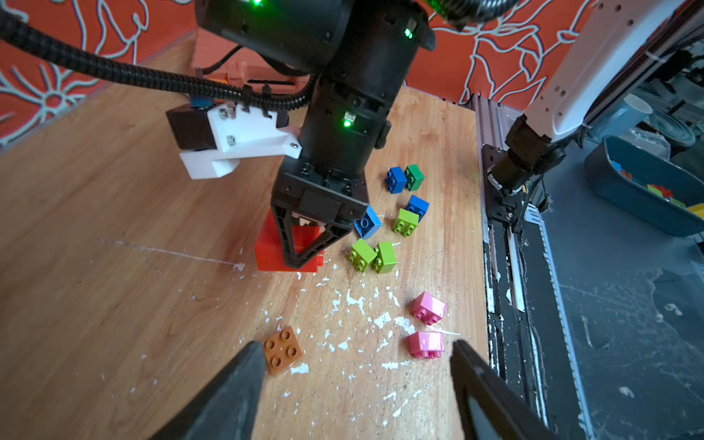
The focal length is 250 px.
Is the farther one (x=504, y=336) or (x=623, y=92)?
(x=623, y=92)

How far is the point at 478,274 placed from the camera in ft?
1.252

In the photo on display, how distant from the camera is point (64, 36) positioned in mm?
407

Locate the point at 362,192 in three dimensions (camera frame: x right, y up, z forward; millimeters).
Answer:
(5, 14, 182)

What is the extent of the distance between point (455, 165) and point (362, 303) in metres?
0.339

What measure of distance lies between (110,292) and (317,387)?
0.255m

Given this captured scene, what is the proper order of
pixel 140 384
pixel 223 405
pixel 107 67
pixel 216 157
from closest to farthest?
1. pixel 223 405
2. pixel 107 67
3. pixel 216 157
4. pixel 140 384

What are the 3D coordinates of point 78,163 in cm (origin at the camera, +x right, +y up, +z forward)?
(-39.9, 6.6, 35.3)

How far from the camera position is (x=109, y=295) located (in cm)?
27.7

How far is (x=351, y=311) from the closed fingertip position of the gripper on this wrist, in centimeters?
23.4

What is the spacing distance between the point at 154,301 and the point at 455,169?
52.0 cm

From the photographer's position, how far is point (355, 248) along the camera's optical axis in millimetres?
333

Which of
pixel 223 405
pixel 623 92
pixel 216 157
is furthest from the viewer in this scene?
pixel 623 92

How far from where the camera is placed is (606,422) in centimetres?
30.6

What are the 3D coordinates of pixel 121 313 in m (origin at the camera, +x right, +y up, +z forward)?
(-0.258, -0.104, 0.271)

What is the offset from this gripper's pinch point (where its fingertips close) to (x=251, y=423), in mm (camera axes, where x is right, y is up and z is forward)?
(-40, -25, -1)

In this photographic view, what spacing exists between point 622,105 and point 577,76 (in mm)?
441

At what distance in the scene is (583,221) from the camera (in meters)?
0.494

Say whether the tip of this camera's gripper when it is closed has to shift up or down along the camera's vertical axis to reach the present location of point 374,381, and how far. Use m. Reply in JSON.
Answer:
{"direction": "down", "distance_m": 0.131}

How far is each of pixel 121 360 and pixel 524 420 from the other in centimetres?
35.2

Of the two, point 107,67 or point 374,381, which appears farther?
point 374,381

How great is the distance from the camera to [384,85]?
150mm

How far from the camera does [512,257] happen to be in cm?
41.6

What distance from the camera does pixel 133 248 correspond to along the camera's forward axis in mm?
308

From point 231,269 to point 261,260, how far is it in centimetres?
11.7

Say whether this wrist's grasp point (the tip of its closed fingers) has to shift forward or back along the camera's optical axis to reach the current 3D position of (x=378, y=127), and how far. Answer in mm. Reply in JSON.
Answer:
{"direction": "forward", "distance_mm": 74}
